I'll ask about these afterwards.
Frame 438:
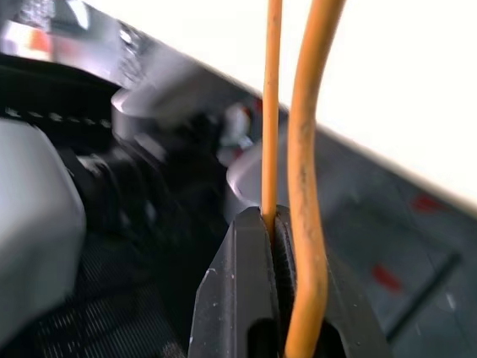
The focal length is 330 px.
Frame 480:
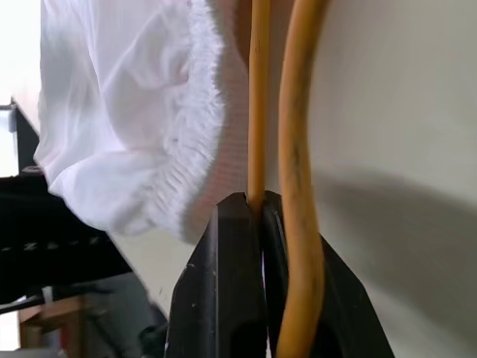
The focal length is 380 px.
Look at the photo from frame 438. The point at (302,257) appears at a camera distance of 6.0 cm.
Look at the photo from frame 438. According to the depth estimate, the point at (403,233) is 78.9 cm from the camera.
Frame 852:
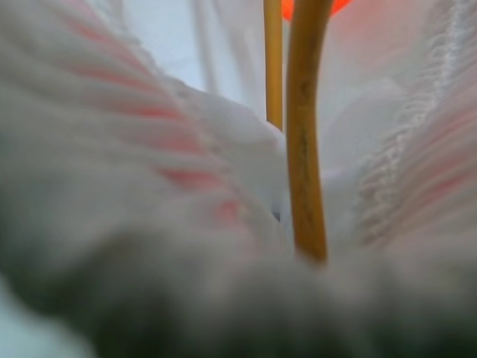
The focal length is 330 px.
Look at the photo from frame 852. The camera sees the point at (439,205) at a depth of 7.6 cm.
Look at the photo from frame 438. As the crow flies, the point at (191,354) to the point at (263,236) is 2.8 cm.
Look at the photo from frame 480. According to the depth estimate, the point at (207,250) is 6.9 cm from the camera.
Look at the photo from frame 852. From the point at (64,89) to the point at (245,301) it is 5.5 cm.
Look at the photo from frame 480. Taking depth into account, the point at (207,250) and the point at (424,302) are 5.9 cm apart.
